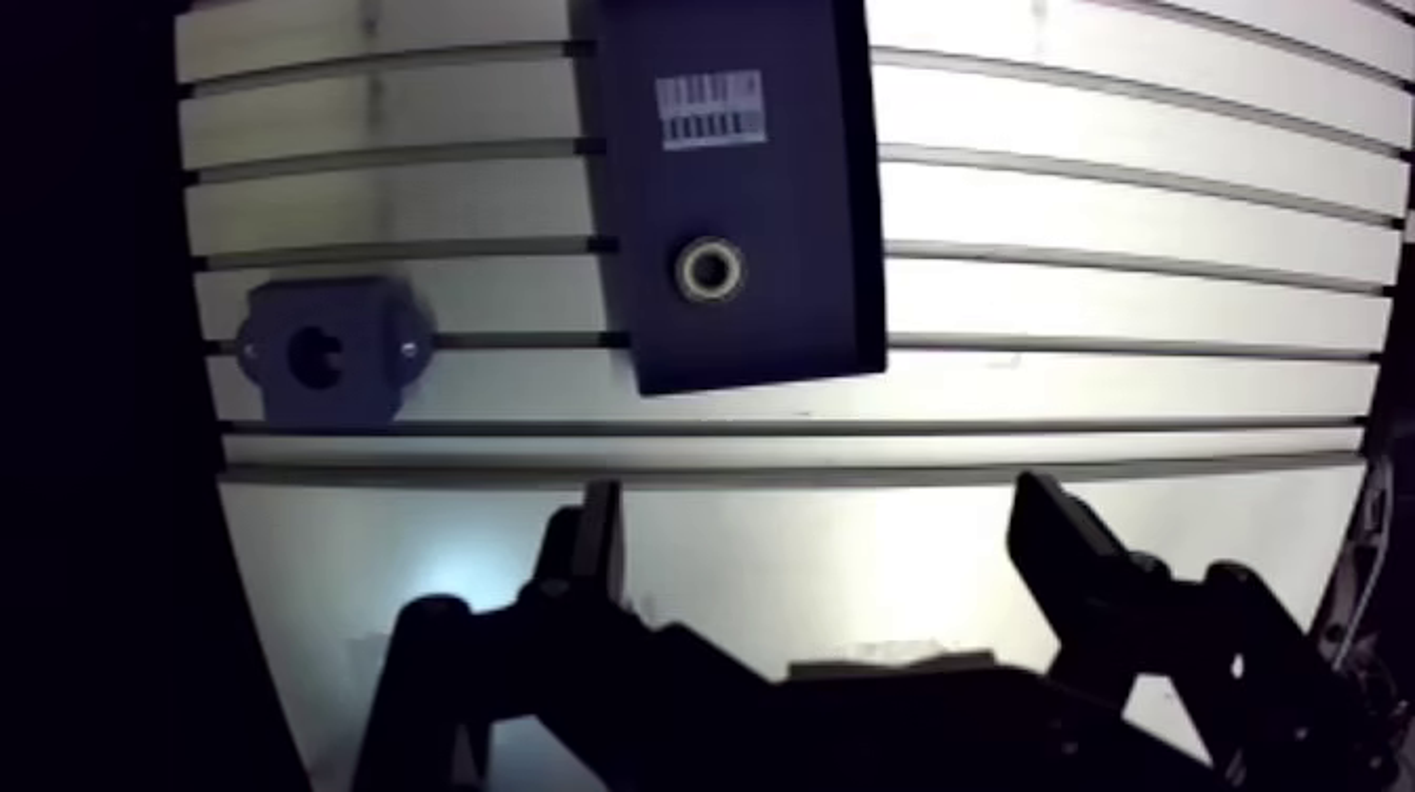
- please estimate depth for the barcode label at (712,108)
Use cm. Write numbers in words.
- thirty-seven centimetres
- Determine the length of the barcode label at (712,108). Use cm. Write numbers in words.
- five centimetres
